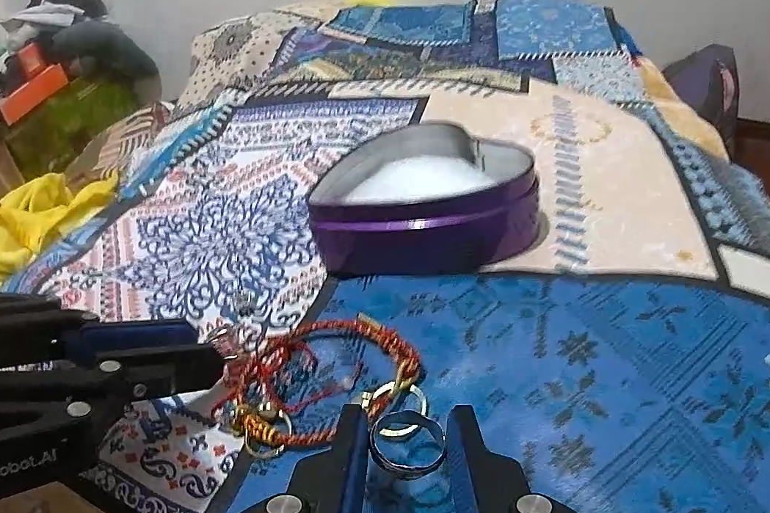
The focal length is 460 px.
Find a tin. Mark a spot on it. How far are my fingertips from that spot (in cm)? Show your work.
Where the fingertips would meet: at (403, 434), depth ≈ 12.9 cm
Tin: at (423, 243), depth ≈ 17.8 cm
Forward = object depth - fingertip depth = 17.8 - 12.9 = 4.9 cm
Right of the fingertips ≈ 0.8 cm
Down from the fingertips ≈ -6.3 cm
Straight-line distance = √(forward² + right² + down²) = √(4.9² + 0.8² + (-6.3)²) = 8.0 cm
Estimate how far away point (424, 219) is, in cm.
17.3
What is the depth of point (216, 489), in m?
0.14
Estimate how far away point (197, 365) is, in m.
0.15
